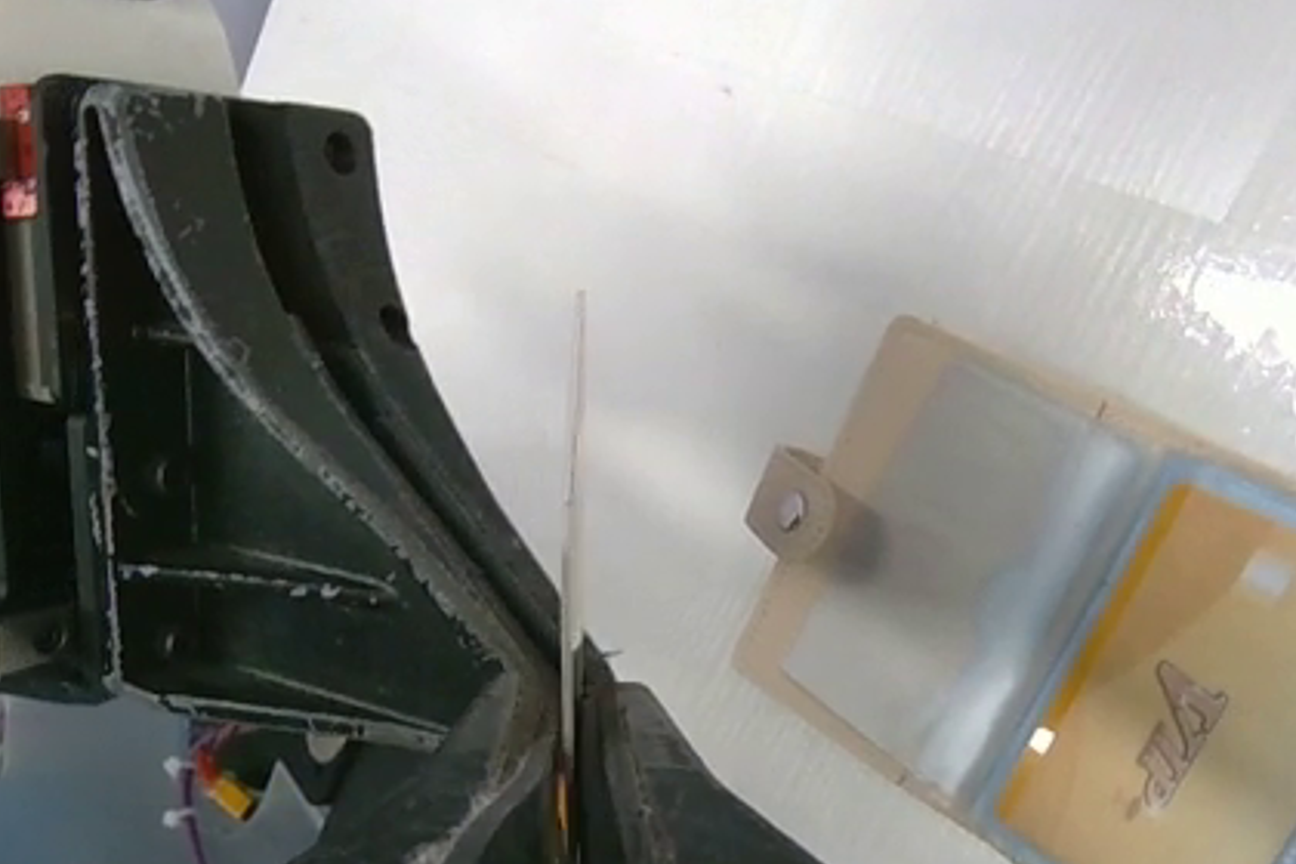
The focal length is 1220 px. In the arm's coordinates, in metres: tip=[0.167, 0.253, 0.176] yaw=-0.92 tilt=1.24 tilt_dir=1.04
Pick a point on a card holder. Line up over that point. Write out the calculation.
Card holder: pixel (1164, 668)
Spot straight below the gripper: (1131, 741)
Error right in the picture ≈ 0.008 m
Error up in the picture ≈ 0.015 m
Picture right, in the arm's axes = (cos(yaw), sin(yaw)) = (cos(-0.92), sin(-0.92)) = (0.606, -0.796)
Picture up, in the arm's axes = (-sin(yaw), cos(yaw)) = (0.796, 0.606)
Move = error right · picture right + error up · picture up = 0.008 · (0.606, -0.796) + 0.015 · (0.796, 0.606) = (0.017, 0.003) m
Target = tip + move = (0.167, 0.253) + (0.017, 0.003) = (0.184, 0.256) m
Distance to move = √(0.017² + 0.003²) = 0.017 m
Already lined up (within 0.02 m)? 0.017 < 0.02, so yes
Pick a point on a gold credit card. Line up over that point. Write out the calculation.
Gold credit card: pixel (1248, 643)
Spot straight below the gripper: (1131, 741)
Error right in the picture ≈ 0.025 m
Error up in the picture ≈ 0.019 m
Picture right, in the arm's axes = (cos(yaw), sin(yaw)) = (cos(-0.92), sin(-0.92)) = (0.606, -0.796)
Picture up, in the arm's axes = (-sin(yaw), cos(yaw)) = (0.796, 0.606)
Move = error right · picture right + error up · picture up = 0.025 · (0.606, -0.796) + 0.019 · (0.796, 0.606) = (0.030, -0.008) m
Target = tip + move = (0.167, 0.253) + (0.030, -0.008) = (0.197, 0.245) m
Distance to move = √(0.030² + (-0.008)²) = 0.031 m
Already lined up (within 0.02 m)? 0.031 ≥ 0.02, so no
